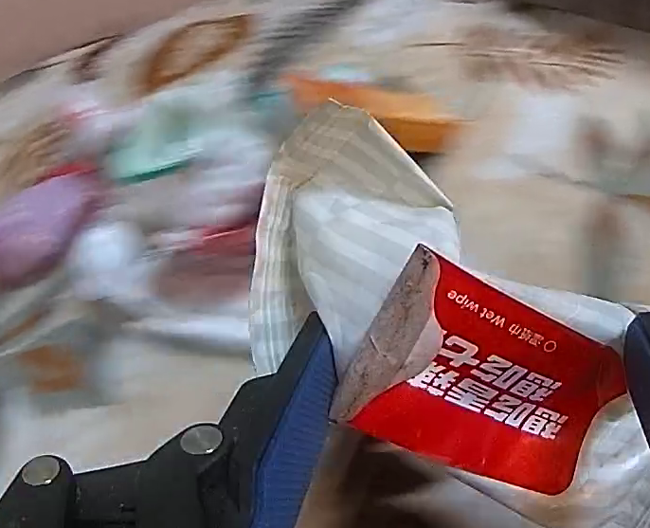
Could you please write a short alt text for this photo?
A gripper holds crumpled packaging, including a red wet wipe packet, above a blurred surface strewn with assorted items.
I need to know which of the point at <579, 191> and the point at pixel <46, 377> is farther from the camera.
point at <579, 191>
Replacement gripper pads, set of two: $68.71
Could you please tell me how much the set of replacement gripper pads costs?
The set of replacement gripper pads costs $68.71.
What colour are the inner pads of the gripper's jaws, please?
The inner pad that can be seen clearly is blue.
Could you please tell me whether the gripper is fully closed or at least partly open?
At least partly open
